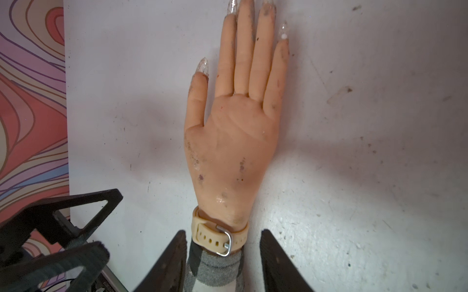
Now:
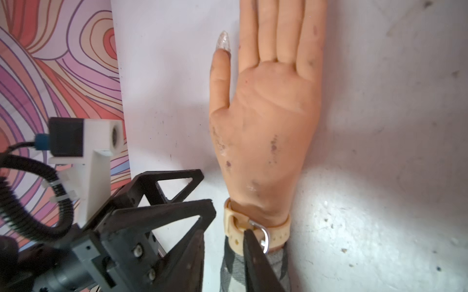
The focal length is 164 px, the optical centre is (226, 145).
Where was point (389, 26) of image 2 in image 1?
[328, 97]
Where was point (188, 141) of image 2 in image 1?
[155, 153]
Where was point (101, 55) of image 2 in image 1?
[41, 36]
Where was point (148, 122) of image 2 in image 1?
[103, 125]
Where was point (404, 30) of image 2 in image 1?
[337, 102]
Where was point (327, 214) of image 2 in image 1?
[281, 228]
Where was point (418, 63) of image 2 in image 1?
[343, 126]
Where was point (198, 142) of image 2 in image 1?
[166, 156]
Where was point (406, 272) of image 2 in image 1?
[331, 269]
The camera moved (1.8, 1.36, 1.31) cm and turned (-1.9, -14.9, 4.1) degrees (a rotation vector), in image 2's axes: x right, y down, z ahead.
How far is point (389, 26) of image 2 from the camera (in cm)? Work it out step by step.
Match in image 1: (328, 97)
Lens distortion: small, but non-square pixels can throw off triangulation
Depth ≈ 8.5 cm
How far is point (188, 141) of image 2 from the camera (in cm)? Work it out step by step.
Match in image 1: (155, 153)
Lens distortion: small
Corrected for the turn = (155, 153) rotated by (1.9, 14.9, -4.1) degrees = (202, 150)
Disparity in x = 202 - 188 = 14 px
Pixels from centre = 202 - 226 = -24 px
Depth = (focal length · move right - pixels from centre · move ahead) / disparity = (164 · 1.8 - (-24) · 1.31) / 14 = (295.2 - (-31.44)) / 14 = 326.64 / 14 = 23.3 cm
